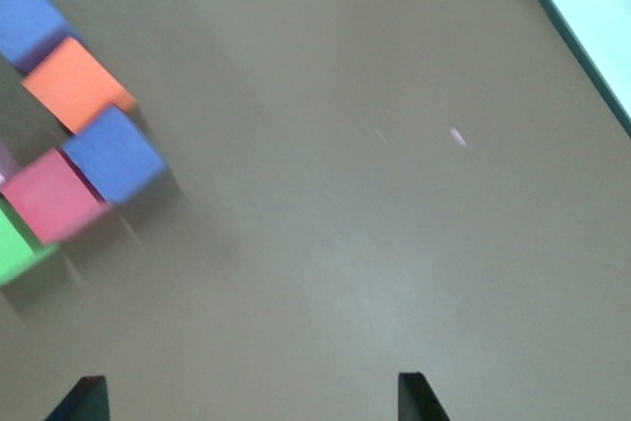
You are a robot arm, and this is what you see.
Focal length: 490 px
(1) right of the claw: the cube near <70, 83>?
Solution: No.
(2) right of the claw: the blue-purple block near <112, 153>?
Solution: No.
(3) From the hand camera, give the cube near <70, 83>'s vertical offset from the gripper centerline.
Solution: Up by 131 millimeters.
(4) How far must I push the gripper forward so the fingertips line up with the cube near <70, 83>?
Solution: 284 millimeters.
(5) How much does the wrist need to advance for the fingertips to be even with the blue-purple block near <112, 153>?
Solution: 269 millimeters.
